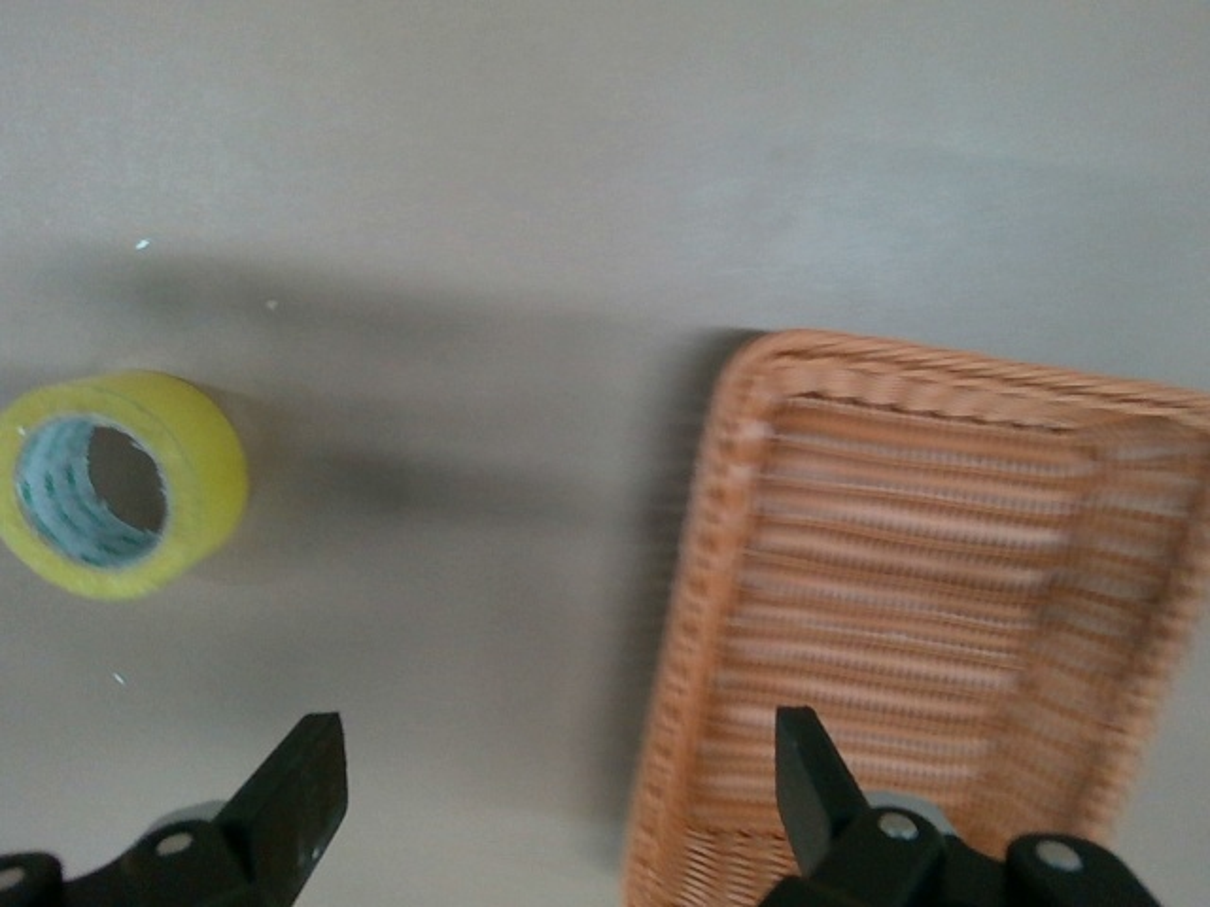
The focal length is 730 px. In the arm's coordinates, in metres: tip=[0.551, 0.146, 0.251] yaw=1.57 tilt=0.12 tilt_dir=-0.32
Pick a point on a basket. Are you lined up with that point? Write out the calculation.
Basket: pixel (942, 548)
Spot straight below the gripper: (600, 471)
Error right in the image ≈ 0.183 m
Error up in the image ≈ -0.045 m
Image right, in the arm's axes = (cos(yaw), sin(yaw)) = (cos(1.57), sin(1.57)) = (0.001, 1.000)
Image up, in the arm's axes = (-sin(yaw), cos(yaw)) = (-1.000, 0.001)
Move = error right × image right + error up × image up = 0.183 × (0.001, 1.000) + (-0.045) × (-1.000, 0.001) = (0.045, 0.183) m
New position = tip + move = (0.551, 0.146) + (0.045, 0.183) = (0.596, 0.329) m
Distance to move = √(0.045² + 0.183²) = 0.188 m
Lined up (within 0.02 m)? 0.188 ≥ 0.02, so no
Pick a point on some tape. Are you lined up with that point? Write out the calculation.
Tape: pixel (99, 552)
Spot straight below the gripper: (600, 471)
Error right in the image ≈ -0.261 m
Error up in the image ≈ -0.035 m
Image right, in the arm's axes = (cos(yaw), sin(yaw)) = (cos(1.57), sin(1.57)) = (0.001, 1.000)
Image up, in the arm's axes = (-sin(yaw), cos(yaw)) = (-1.000, 0.001)
Move = error right × image right + error up × image up = -0.261 × (0.001, 1.000) + (-0.035) × (-1.000, 0.001) = (0.035, -0.261) m
New position = tip + move = (0.551, 0.146) + (0.035, -0.261) = (0.586, -0.115) m
Distance to move = √(0.035² + (-0.261)²) = 0.263 m
Lined up (within 0.02 m)? 0.263 ≥ 0.02, so no
